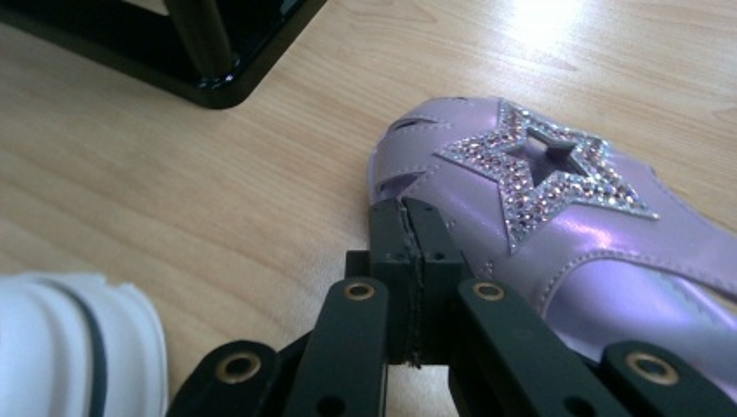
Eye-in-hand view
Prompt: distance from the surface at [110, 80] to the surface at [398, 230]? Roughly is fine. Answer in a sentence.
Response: In the real scene, the surface at [110, 80] and the surface at [398, 230] are separated by 15 centimeters, point to point.

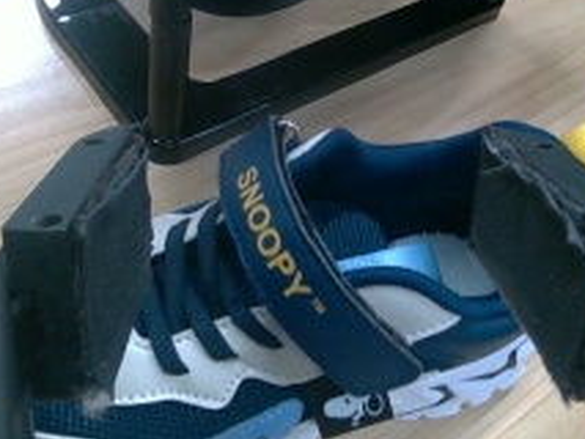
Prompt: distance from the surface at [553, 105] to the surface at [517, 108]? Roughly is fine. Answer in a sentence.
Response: In the real scene, the surface at [553, 105] and the surface at [517, 108] are separated by 3 centimeters, point to point.

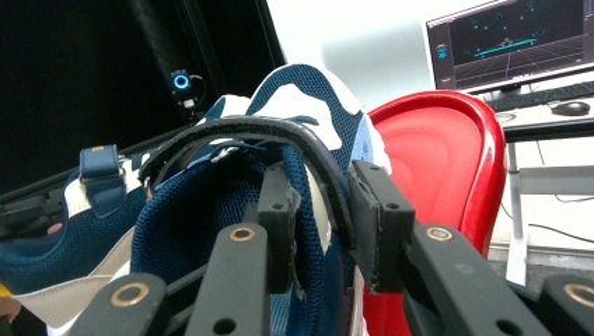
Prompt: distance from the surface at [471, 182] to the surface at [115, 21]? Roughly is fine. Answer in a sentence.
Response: In the real scene, the surface at [471, 182] and the surface at [115, 21] are separated by 134 centimeters, point to point.

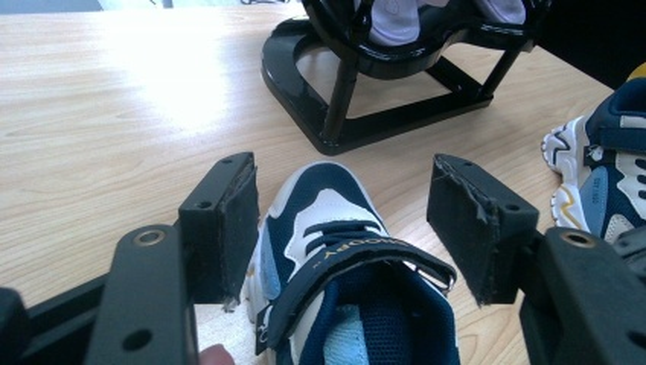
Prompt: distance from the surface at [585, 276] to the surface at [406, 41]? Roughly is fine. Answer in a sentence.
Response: In the real scene, the surface at [585, 276] and the surface at [406, 41] are separated by 23 centimeters, point to point.

